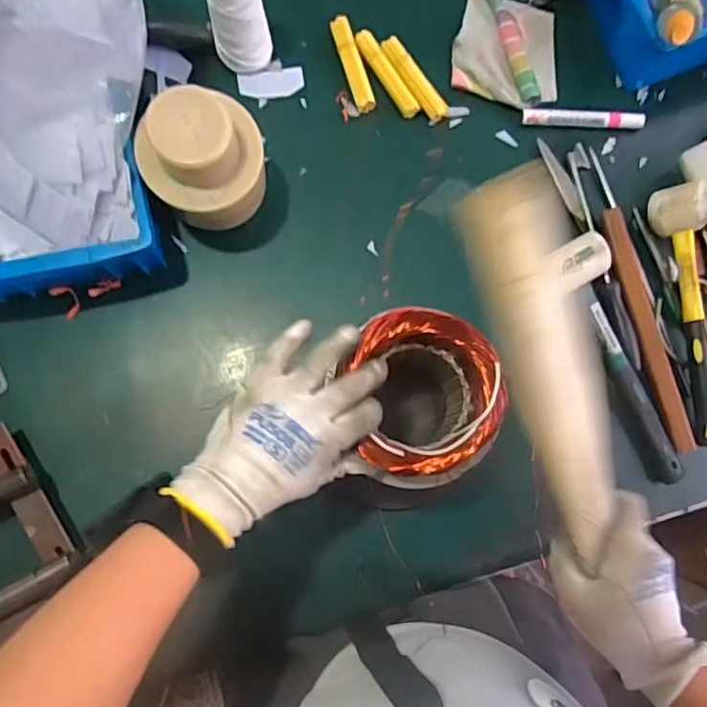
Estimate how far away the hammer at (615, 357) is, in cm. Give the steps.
Edge pixels: (577, 237), (662, 484)
Real span parallel to the image plane ≈ 27.9 cm
Span in pixels = √((662 - 577)² + (484 - 237)²) = 261 px
Focal length ≈ 570 px
Distance from the camera = focal length · real span / span in pixels = 570 · 27.9 / 261 = 60.9 cm
